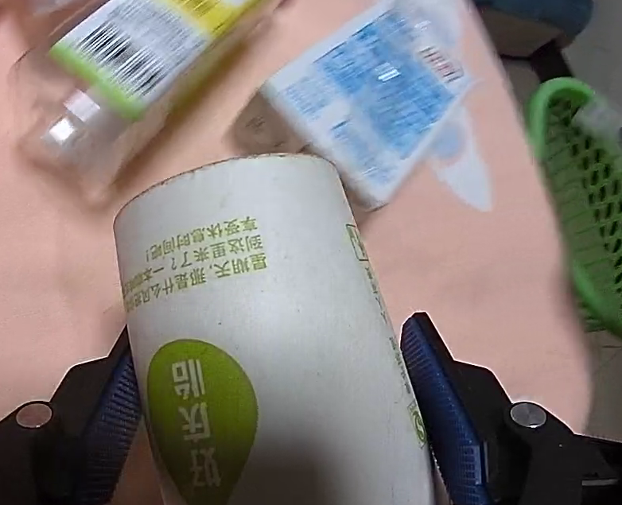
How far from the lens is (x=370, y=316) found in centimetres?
9.3

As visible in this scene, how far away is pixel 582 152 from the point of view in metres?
0.514

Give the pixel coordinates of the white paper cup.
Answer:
(271, 373)

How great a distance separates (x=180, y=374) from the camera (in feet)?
0.276

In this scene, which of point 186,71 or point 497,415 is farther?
point 186,71

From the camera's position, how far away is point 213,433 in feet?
0.262

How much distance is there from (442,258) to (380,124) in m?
0.085

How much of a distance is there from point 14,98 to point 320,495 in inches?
7.02

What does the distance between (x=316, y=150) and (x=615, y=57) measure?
1669 mm

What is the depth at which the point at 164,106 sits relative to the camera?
0.488 ft

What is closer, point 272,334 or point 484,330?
point 272,334

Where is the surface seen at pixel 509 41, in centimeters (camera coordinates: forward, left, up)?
(138.1, -64.8, 65.3)

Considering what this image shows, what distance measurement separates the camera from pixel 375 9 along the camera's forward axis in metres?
0.208

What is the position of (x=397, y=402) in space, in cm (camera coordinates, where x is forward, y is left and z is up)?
(8.7, -1.6, -2.8)

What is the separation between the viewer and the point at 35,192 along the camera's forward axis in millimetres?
160

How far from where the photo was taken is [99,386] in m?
0.086

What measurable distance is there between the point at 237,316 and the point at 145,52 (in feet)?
0.313

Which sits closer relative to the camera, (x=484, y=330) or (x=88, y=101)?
(x=88, y=101)
